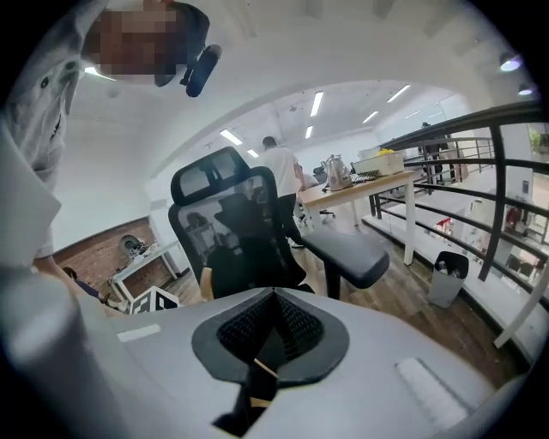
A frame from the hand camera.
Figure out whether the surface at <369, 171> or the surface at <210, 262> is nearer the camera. The surface at <210, 262>.
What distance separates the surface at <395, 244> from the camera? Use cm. 104.9cm.
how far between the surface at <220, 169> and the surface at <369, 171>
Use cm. 96.6cm.
